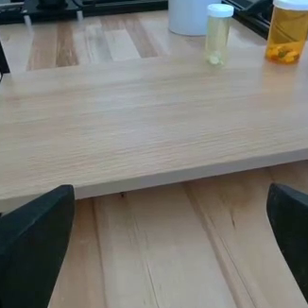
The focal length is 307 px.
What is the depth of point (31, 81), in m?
0.342
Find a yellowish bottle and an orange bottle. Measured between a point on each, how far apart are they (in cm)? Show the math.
Yellowish bottle: pixel (218, 31), depth ≈ 33.9 cm
Orange bottle: pixel (290, 26), depth ≈ 34.1 cm
Gap across the image ≈ 8.2 cm
Depth gap = 34.1 - 33.9 = 0.2 cm
Total distance = √(gap across the image² + depth gap²) = √(8.2² + 0.2²) = 8.2 cm
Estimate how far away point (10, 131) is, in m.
0.271
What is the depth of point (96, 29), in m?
0.621
